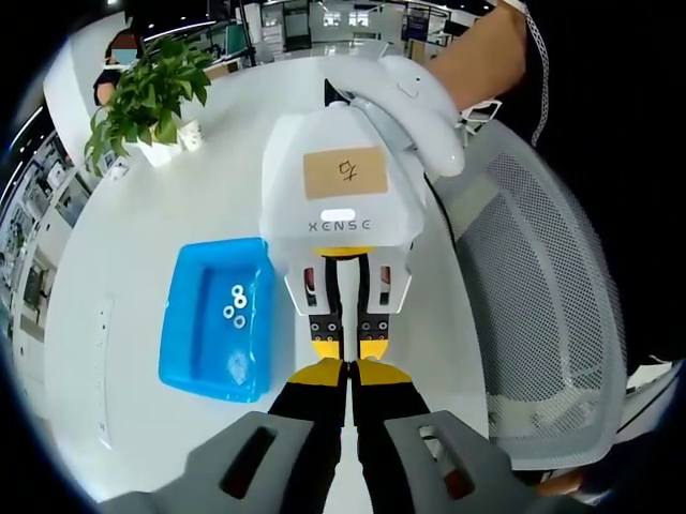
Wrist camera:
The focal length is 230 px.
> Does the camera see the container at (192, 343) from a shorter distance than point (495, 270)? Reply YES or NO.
YES.
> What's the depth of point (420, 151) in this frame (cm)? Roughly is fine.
7 cm.
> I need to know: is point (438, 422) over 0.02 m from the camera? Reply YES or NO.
YES.
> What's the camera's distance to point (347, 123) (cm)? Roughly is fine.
6 cm.
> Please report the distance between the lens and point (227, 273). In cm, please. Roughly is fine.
26 cm.
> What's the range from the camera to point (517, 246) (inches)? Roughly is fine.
9 in.
